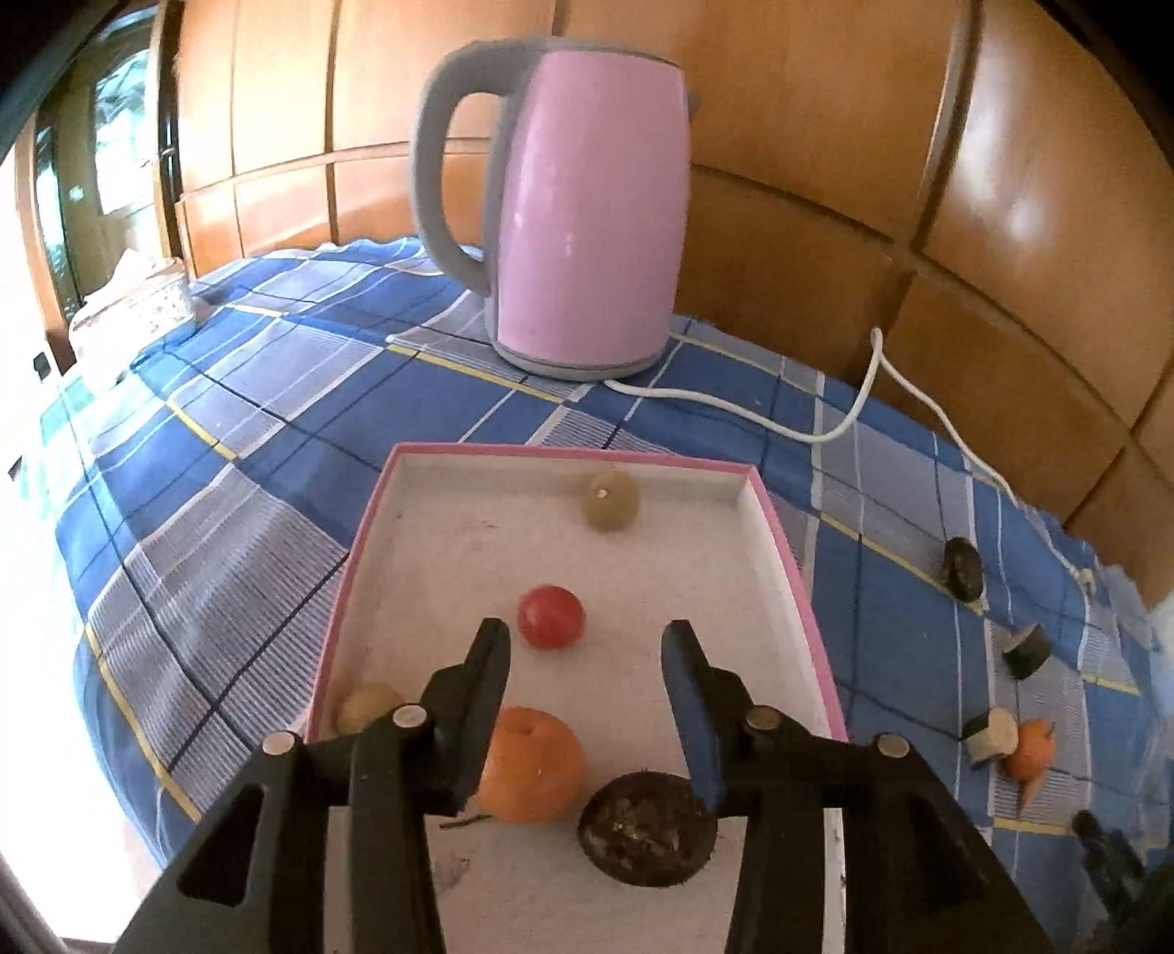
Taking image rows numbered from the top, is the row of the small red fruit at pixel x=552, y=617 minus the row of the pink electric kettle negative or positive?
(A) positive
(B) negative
(A)

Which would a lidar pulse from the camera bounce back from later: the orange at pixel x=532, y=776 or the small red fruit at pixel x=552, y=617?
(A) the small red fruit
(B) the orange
(A)

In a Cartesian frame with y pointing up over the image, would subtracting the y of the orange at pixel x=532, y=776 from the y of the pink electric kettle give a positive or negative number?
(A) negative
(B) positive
(B)

